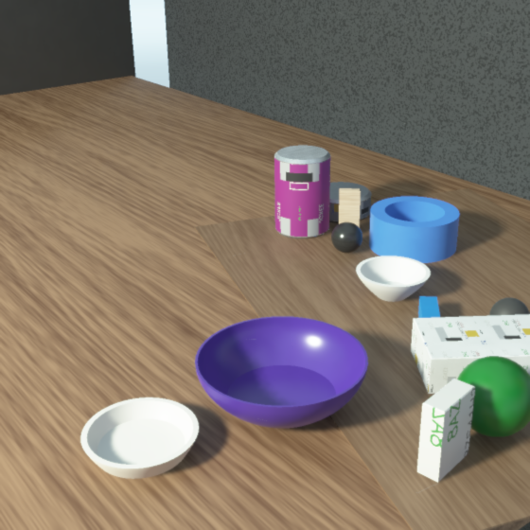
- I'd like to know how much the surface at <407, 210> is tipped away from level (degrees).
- ~90°.
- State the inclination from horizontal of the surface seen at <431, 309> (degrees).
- ~0°.
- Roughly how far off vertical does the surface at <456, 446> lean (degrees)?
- ~0°.
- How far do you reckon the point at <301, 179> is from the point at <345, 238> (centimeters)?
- ~9.8 cm.
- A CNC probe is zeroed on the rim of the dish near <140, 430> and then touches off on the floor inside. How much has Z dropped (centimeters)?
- ~1.4 cm.
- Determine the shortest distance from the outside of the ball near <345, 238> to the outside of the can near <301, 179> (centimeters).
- ~3.7 cm.
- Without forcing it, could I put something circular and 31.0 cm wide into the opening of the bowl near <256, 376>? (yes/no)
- No.
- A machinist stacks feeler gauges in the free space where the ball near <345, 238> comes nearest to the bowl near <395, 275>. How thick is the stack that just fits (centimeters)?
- ~6.9 cm.
